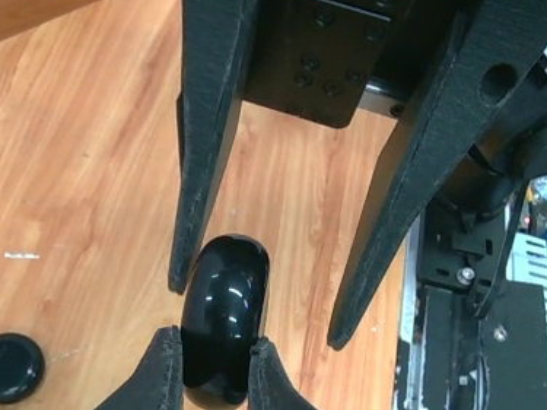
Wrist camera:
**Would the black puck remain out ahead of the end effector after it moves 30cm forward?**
No

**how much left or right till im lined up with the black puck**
14cm to the left

